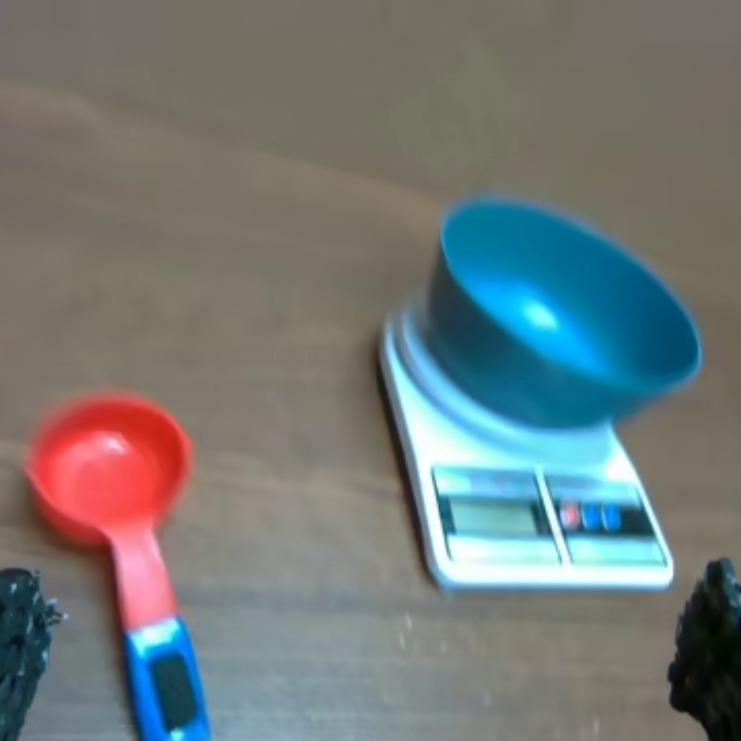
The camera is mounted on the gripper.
Straight-line distance, gripper fingertips to the blue bowl near (x=558, y=315) in cm? About 40.5 cm.
Does reaching the white scale near (x=548, y=517) mean moving the hand left or right? Right.
what's the forward distance to the white scale near (x=548, y=517) from the fingertips along the tool axis
(Unit: cm) About 22.5 cm.
